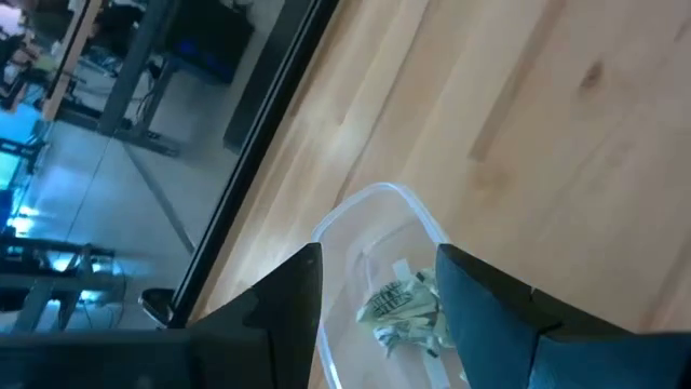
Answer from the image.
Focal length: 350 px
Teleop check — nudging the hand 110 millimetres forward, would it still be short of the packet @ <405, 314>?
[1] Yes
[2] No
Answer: [2]
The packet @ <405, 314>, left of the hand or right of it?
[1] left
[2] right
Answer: [2]
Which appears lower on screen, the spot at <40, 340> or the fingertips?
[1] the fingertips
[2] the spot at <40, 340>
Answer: [2]
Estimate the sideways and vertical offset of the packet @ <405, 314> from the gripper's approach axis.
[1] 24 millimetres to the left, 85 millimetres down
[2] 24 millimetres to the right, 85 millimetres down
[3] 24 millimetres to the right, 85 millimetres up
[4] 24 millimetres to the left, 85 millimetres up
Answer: [2]
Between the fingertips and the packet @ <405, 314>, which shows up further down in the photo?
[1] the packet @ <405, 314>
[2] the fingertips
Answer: [1]
